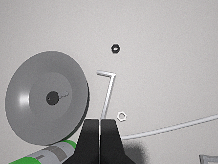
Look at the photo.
Q: Camera distance of the key seen at (55,97)? (in cm) Just the number.
A: 23.2
Q: Does the TCP fall short of the hex key seen at (108,91) after 17 cm along its heading? True or false?
A: False.
Q: How far does the hand need to go straight ahead to be even with the nut seen at (119,117)? (in cm) Just the number.
A: 9.9
Q: how much to nudge the hand left or right for the plate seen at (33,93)
(in cm) Just the number. Use signs: + is left.
A: 12.3
Q: Side of the nut seen at (119,117) with respect to the end effector: left or right?
A: right
Q: How far is the hex key seen at (108,91) laterally from where the fingertips are? (in cm) Just the number. Positive means left.
A: -1.3
